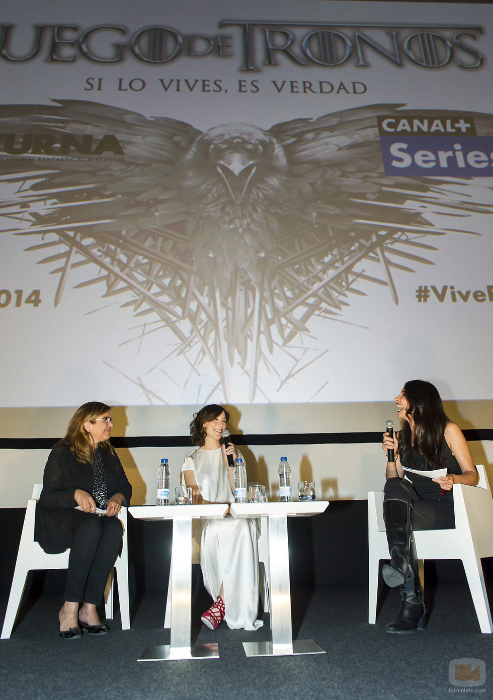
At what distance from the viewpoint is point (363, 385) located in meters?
2.95

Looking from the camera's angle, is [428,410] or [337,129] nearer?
[428,410]

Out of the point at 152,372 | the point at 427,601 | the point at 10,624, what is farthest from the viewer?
the point at 152,372

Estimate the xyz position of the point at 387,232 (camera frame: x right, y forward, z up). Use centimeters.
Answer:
(88, 317, 73)

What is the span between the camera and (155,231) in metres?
3.09

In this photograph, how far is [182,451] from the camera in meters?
2.91

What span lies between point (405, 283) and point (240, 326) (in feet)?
3.41

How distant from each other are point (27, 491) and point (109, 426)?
79 centimetres

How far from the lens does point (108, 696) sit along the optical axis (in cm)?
129

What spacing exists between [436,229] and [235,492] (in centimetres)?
219

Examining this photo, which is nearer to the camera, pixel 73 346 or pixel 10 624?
pixel 10 624

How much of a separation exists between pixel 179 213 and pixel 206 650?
2344mm

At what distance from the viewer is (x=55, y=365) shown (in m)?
2.91

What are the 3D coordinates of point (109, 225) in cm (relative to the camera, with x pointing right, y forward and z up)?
(-82, 309, 75)

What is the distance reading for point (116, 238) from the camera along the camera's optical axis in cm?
307

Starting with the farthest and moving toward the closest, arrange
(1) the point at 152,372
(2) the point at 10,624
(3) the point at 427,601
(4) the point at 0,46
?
(4) the point at 0,46, (1) the point at 152,372, (3) the point at 427,601, (2) the point at 10,624

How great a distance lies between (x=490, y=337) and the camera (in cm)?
305

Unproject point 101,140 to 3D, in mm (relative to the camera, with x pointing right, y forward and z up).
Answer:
(-925, 3260, 1338)

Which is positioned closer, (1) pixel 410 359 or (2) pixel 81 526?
(2) pixel 81 526

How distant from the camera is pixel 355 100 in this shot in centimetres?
346

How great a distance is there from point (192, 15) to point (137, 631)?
3.84 metres

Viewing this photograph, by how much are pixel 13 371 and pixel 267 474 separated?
1.55 metres

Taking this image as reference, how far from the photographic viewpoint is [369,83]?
11.5 ft
